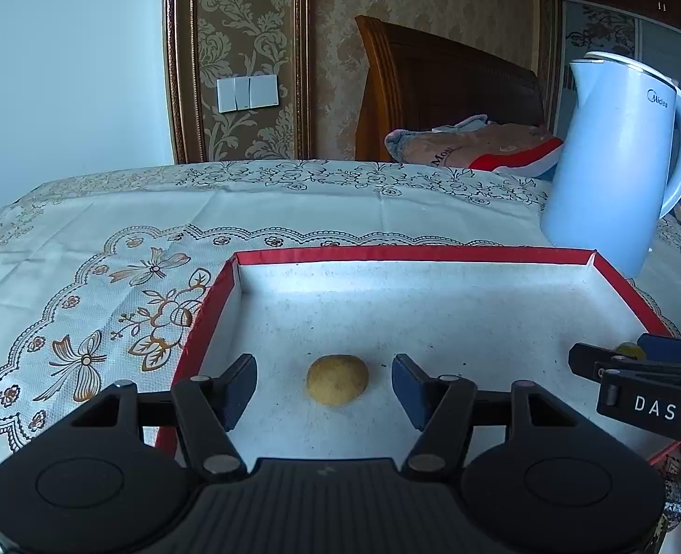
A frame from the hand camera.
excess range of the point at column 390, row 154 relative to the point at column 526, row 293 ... 0.819m
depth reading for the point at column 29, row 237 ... 0.330m
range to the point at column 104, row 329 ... 0.212m
